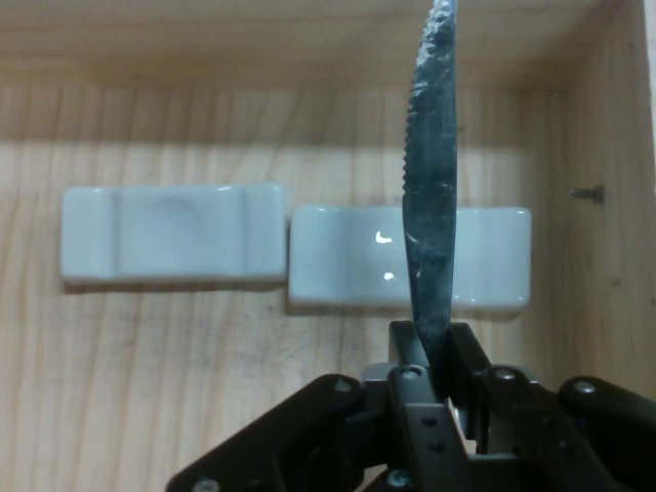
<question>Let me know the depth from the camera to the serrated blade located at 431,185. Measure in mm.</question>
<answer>168 mm.</answer>
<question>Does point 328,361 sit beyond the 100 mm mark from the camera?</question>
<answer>Yes.</answer>
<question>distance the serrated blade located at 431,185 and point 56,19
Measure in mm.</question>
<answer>200 mm.</answer>
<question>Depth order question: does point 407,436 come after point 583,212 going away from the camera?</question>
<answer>No.</answer>
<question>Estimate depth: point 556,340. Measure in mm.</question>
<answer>279 mm.</answer>
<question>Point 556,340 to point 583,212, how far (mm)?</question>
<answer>58 mm.</answer>
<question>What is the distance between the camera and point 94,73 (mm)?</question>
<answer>314 mm.</answer>
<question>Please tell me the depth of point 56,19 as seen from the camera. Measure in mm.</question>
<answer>275 mm.</answer>
